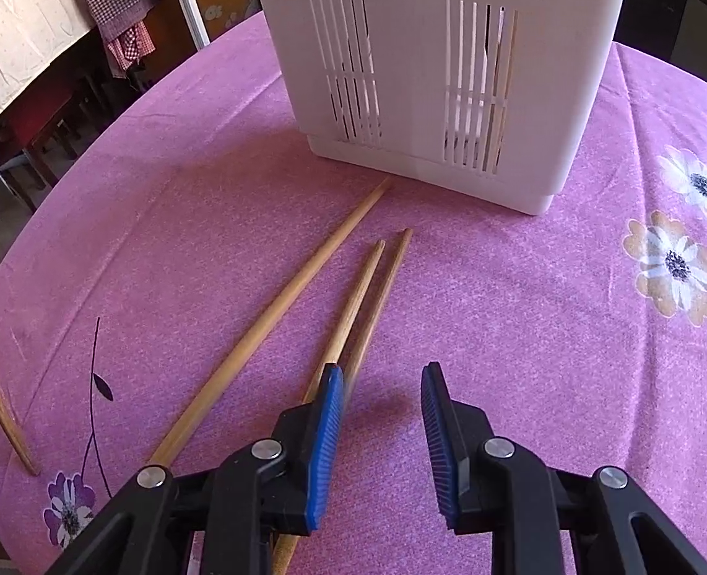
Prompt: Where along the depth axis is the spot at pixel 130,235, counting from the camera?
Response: About 19.7 centimetres from the camera.

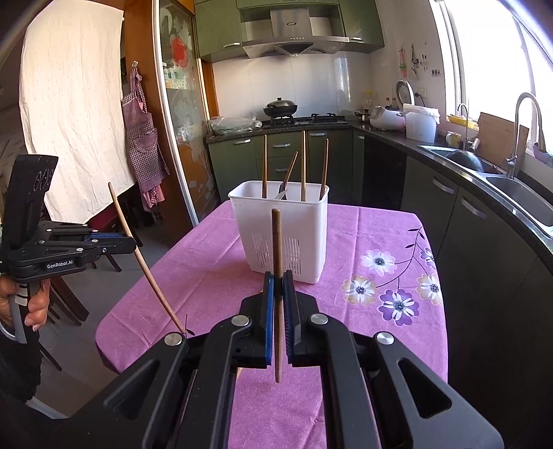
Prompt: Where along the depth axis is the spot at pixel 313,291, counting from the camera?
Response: About 33.8 centimetres from the camera.

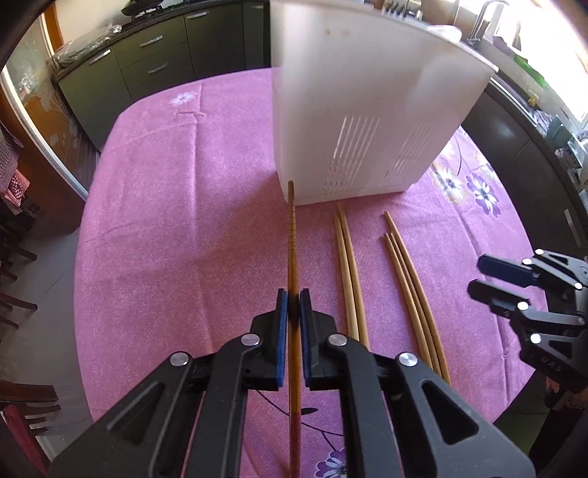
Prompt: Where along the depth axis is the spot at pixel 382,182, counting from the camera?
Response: About 17.9 centimetres from the camera.

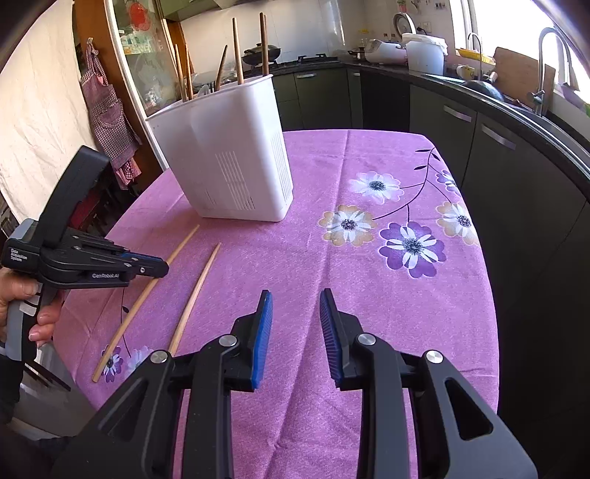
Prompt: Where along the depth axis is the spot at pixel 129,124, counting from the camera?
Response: About 94.3 centimetres from the camera.

